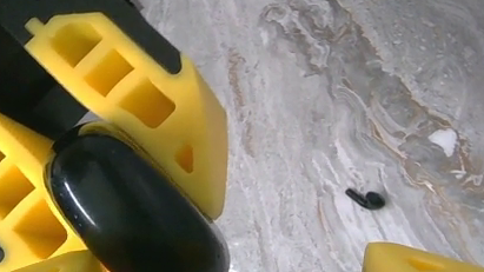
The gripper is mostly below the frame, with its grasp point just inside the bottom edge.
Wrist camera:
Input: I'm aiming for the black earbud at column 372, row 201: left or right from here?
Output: Right
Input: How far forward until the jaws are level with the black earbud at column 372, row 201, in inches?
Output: 8.3 in
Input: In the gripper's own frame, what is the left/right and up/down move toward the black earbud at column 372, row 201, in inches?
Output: Right: 4.3 in; down: 6.0 in
